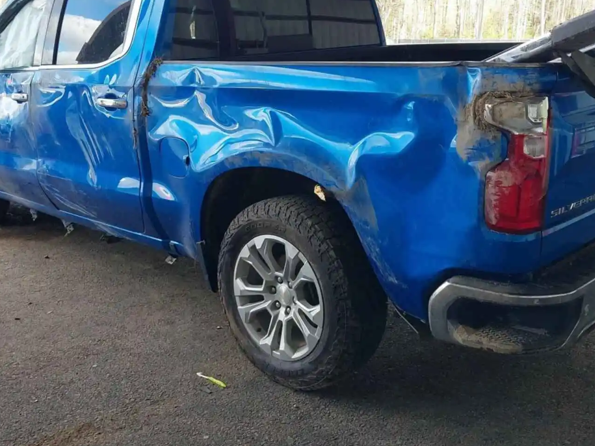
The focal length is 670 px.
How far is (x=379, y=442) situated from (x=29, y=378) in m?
1.63

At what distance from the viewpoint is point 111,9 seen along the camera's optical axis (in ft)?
11.8

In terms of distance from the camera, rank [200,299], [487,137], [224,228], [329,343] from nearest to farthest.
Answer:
[487,137], [329,343], [224,228], [200,299]

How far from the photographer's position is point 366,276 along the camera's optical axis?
2716mm

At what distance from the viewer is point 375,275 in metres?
2.73

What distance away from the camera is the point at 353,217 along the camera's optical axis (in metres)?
2.56

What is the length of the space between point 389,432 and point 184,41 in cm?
211

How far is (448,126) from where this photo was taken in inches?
85.8

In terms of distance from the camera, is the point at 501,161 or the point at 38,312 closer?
the point at 501,161

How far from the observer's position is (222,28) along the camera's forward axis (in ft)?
11.6

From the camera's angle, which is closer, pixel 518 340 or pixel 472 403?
pixel 518 340

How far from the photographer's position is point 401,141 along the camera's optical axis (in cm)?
231

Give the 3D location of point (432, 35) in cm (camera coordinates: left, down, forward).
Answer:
(-586, -818, 2881)

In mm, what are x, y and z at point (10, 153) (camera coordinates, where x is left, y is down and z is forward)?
(1897, -458, 4404)

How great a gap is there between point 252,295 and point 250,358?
0.31 m

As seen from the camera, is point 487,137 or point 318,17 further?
point 318,17

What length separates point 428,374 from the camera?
313 centimetres

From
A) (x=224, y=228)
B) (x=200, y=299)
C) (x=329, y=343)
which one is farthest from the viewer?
(x=200, y=299)

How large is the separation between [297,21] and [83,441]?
8.44ft

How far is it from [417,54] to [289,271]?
2.09 meters

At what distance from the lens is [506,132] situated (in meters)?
2.09

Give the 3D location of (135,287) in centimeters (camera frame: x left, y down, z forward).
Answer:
(101, 40, 420)

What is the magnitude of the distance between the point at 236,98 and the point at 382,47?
67.8 inches
